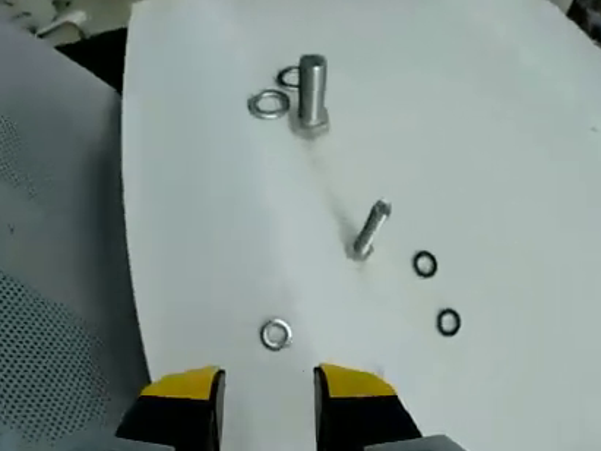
What's the depth of the surface at (x=211, y=290) in this frame? Answer: 191 mm, roughly.
Work out whether the surface at (x=236, y=56) or the loose washer near (x=277, y=334) is the more distant one. Answer: The surface at (x=236, y=56), it's more distant.
How far is the big stud near (x=312, y=94) from where the picture was taken? Answer: Depth: 205 mm.
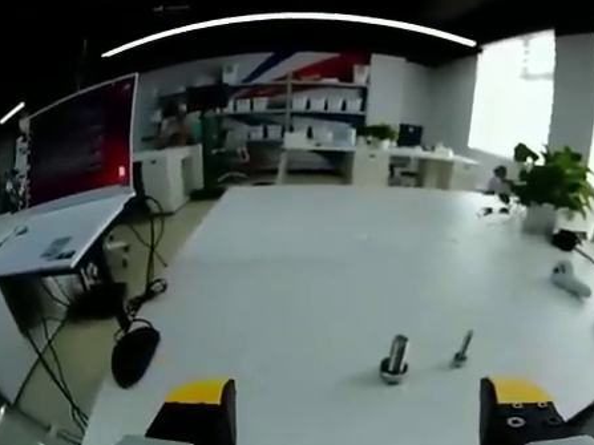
What's the depth of the surface at (x=223, y=104) in this frame? Answer: 3673 mm, roughly.
Work out whether the white desk near (x=310, y=279) or the surface at (x=238, y=134) is the more distant one. Answer: The surface at (x=238, y=134), it's more distant.
How far is the surface at (x=427, y=63) from where the picture was taken? Answer: Depth: 4965 mm.
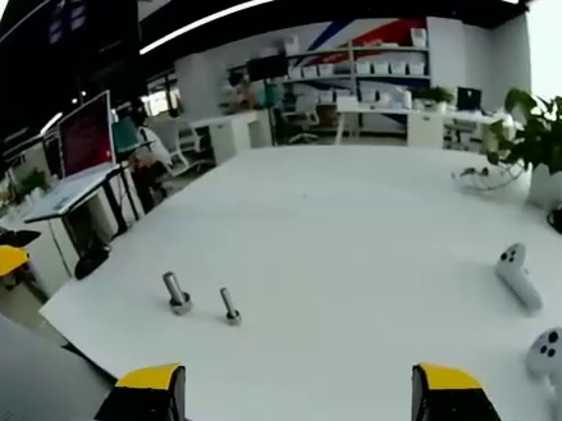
What's the depth of the surface at (x=388, y=100) in this frame? Answer: 3004 mm, roughly.
Work out whether the surface at (x=197, y=384) or the bolt near (x=229, y=307) is the more distant one. Answer: The bolt near (x=229, y=307), it's more distant.
How far is the surface at (x=170, y=106) from where the picture was taken? Answer: Depth: 5980 mm.
